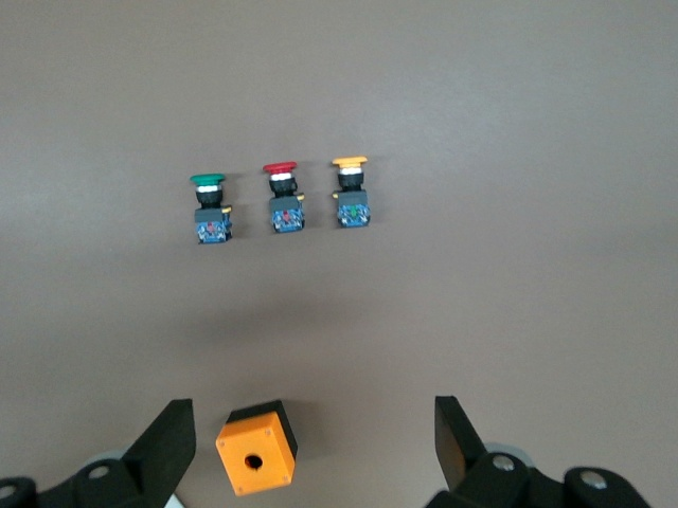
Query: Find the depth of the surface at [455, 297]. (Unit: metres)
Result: I'd estimate 0.503 metres.
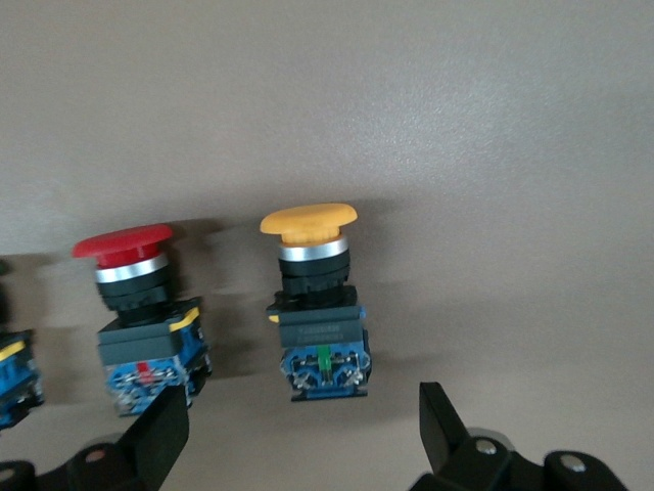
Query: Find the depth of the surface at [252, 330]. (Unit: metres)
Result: I'd estimate 0.190 metres.
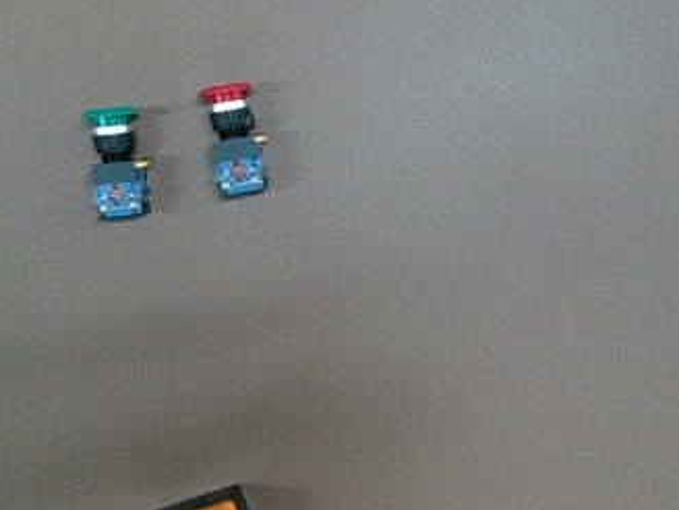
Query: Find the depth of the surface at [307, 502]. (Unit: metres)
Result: I'd estimate 0.625 metres.
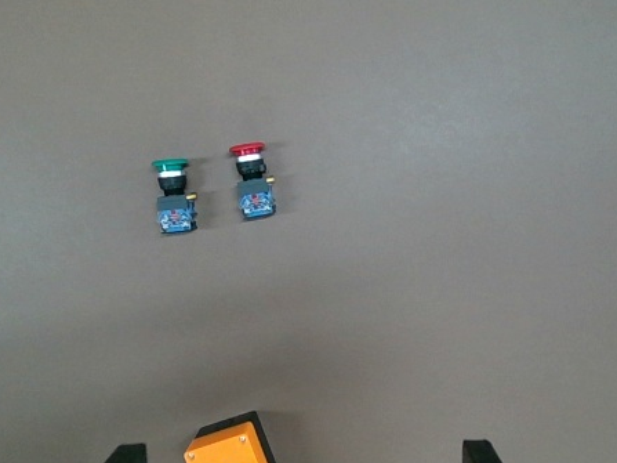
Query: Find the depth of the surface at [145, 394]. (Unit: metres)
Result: I'd estimate 0.623 metres.
